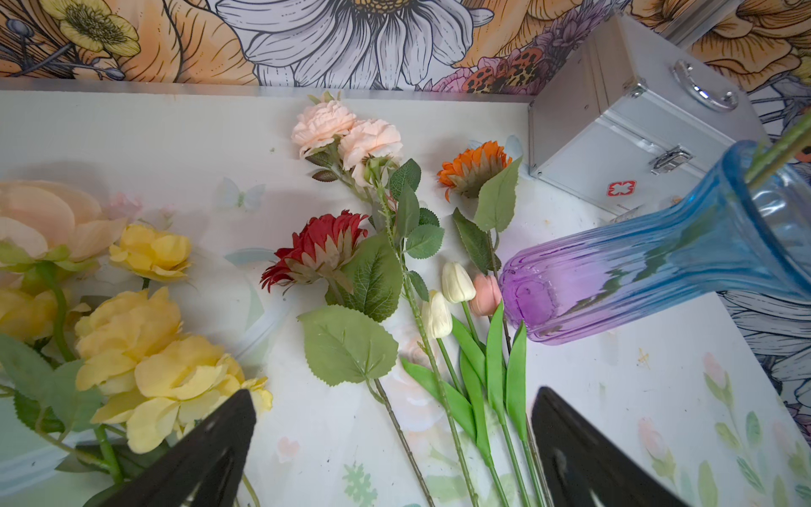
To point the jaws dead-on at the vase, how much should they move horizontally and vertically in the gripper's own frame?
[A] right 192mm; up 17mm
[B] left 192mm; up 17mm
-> A
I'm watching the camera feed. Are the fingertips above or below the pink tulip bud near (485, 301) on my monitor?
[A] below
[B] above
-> A
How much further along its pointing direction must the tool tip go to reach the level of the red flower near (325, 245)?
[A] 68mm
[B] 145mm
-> B
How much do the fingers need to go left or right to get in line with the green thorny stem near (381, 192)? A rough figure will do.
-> Left 16mm.
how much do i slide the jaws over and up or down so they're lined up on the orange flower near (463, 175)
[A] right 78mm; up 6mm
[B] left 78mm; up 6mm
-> A
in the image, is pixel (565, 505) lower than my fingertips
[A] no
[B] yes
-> B
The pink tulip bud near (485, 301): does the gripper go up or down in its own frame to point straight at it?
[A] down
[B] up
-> A
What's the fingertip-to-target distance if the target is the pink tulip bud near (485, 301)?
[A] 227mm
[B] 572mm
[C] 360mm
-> A
